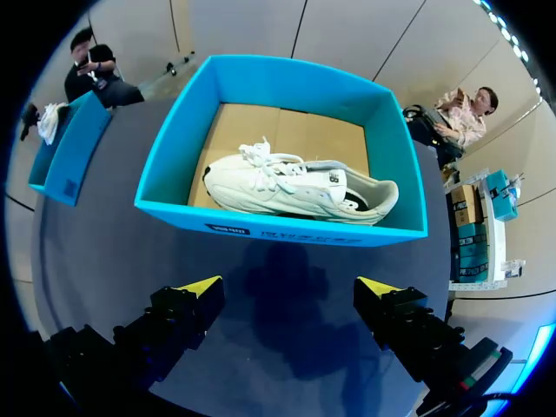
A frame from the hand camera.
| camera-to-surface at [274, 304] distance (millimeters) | 279 |
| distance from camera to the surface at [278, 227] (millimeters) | 185 |
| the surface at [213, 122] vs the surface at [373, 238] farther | surface at [213, 122] |
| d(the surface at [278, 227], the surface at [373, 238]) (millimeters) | 125 |
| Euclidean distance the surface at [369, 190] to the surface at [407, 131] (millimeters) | 132 |
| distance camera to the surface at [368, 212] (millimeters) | 239 |
